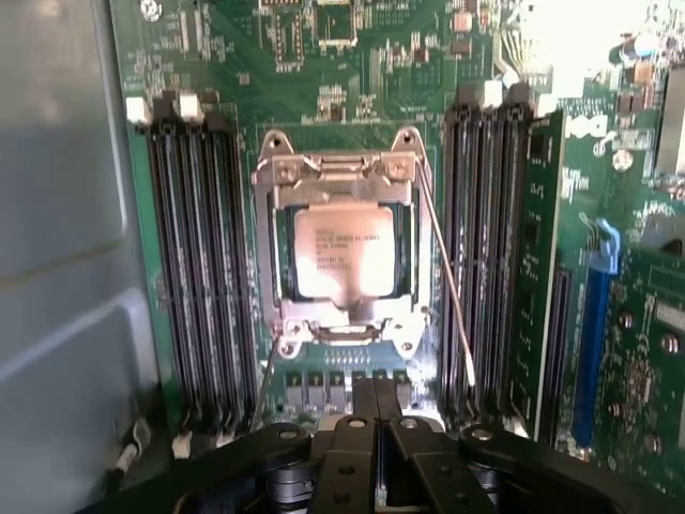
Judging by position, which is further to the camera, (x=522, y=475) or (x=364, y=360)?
(x=364, y=360)

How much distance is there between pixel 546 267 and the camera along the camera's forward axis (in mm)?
163

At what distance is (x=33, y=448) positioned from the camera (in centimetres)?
12.6

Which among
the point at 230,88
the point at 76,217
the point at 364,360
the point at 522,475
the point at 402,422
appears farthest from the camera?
the point at 364,360

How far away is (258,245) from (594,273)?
0.15 m

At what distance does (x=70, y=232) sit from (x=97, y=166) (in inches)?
1.28

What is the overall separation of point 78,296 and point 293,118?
4.25 inches

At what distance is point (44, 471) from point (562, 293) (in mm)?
207

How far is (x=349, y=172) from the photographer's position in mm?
178

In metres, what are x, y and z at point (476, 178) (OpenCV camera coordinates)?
(0.058, -0.036, 0.180)

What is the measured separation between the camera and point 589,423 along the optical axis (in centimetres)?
20.2

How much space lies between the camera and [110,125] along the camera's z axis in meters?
0.17

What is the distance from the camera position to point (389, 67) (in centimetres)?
17.3

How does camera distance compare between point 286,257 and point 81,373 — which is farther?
point 286,257

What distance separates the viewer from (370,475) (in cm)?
8.2

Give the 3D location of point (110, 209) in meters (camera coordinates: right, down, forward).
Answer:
(-0.095, -0.022, 0.172)

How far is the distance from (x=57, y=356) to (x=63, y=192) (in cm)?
5.5

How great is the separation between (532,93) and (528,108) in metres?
0.02

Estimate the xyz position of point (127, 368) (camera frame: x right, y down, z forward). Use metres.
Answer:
(-0.095, 0.047, 0.185)

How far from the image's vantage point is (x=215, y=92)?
17.5 cm

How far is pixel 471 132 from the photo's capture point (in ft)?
0.58

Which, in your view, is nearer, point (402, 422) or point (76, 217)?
point (402, 422)

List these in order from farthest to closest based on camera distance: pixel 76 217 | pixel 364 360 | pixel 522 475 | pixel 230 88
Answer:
pixel 364 360 > pixel 230 88 > pixel 76 217 > pixel 522 475
